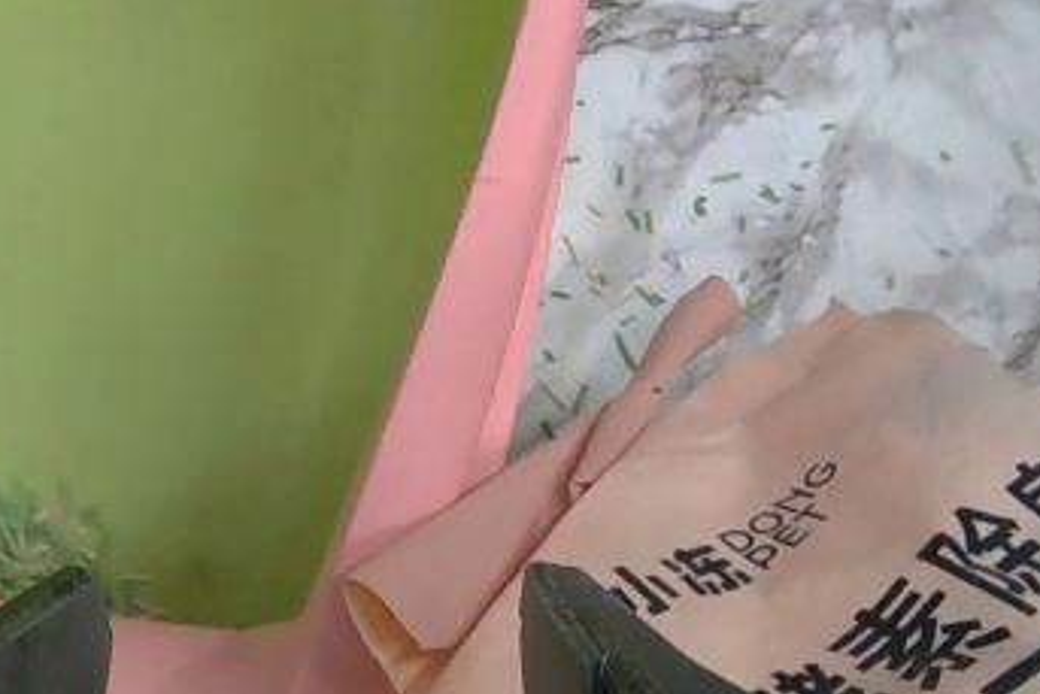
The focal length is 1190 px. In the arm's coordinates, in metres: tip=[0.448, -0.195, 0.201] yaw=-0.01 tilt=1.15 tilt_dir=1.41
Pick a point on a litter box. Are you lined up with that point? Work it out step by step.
Litter box: at (43, 56)
Going straight down, the gripper lands at: (183, 648)
Offset right in the picture ≈ -0.032 m
Offset up in the picture ≈ 0.171 m
Picture right, in the arm's axes = (cos(yaw), sin(yaw)) = (cos(-0.01), sin(-0.01)) = (1.000, -0.010)
Picture up, in the arm's axes = (-sin(yaw), cos(yaw)) = (0.010, 1.000)
Move = offset right × picture right + offset up × picture up = -0.032 × (1.000, -0.010) + 0.171 × (0.010, 1.000) = (-0.030, 0.171) m
Goal = tip + move = (0.448, -0.195) + (-0.030, 0.171) = (0.418, -0.024) m
Length of the move = √((-0.030)² + 0.171²) = 0.174 m
Lined up (within 0.02 m)? 0.174 ≥ 0.02, so no
